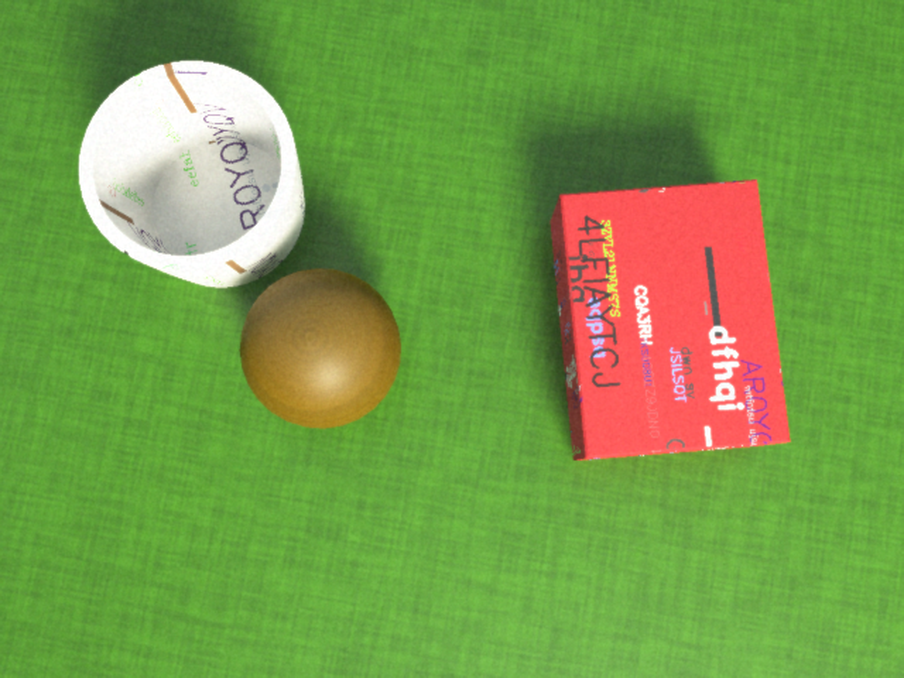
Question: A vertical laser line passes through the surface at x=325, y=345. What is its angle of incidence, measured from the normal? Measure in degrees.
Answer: 11°

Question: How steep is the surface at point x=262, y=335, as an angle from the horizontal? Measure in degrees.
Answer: 37°

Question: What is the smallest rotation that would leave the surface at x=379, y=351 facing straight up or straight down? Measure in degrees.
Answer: 53°

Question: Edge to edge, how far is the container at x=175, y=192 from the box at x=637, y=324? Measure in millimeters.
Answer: 92 mm

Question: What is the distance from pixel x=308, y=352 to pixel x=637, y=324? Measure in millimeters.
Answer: 113 mm

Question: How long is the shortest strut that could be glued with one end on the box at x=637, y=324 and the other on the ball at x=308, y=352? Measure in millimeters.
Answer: 60 mm

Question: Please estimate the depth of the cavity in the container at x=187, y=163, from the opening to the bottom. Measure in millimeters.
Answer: 52 mm

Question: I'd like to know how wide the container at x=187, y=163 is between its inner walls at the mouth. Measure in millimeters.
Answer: 64 mm

